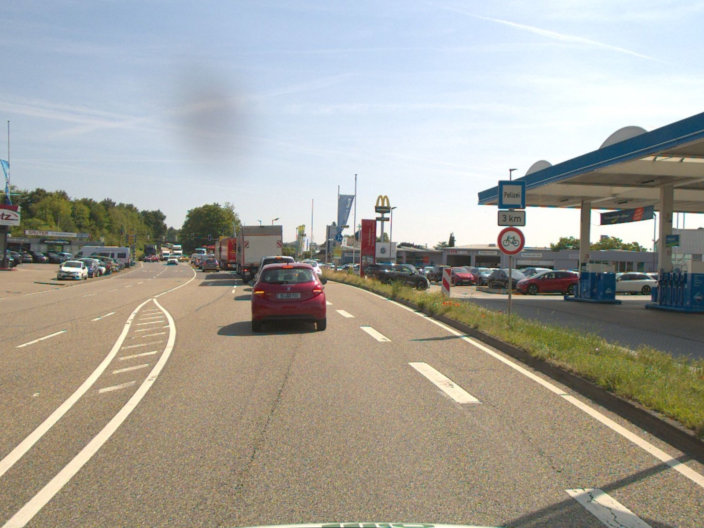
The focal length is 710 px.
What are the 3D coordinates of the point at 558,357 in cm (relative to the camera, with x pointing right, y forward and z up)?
(283, 980, -121)

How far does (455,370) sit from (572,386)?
1.78m

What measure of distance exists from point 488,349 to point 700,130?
36.9 feet

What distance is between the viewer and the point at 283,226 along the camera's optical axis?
153 ft

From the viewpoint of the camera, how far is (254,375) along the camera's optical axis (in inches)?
383

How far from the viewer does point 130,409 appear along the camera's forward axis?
7.56 meters

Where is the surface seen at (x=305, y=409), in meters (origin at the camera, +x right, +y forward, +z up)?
(-0.48, 7.30, -1.43)

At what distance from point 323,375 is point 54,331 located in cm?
992

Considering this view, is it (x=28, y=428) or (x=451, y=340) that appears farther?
(x=451, y=340)

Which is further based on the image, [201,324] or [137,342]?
[201,324]

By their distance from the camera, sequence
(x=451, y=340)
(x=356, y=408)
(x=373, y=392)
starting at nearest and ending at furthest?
(x=356, y=408) < (x=373, y=392) < (x=451, y=340)

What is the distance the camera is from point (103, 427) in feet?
21.9

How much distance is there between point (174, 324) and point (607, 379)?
12.8m

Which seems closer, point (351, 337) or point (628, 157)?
point (351, 337)

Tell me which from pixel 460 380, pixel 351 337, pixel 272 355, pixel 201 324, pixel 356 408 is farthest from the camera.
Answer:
pixel 201 324

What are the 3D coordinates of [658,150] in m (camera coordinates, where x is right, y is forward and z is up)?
(9.22, 21.48, 3.25)

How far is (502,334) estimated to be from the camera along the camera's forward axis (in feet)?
42.3

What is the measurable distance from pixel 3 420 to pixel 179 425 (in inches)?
77.6

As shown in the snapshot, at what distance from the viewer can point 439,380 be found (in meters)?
9.02

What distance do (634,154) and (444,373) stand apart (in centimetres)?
1619

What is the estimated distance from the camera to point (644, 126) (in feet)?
77.6

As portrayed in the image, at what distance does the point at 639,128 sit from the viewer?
76.4 feet

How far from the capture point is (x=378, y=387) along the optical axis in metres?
8.60
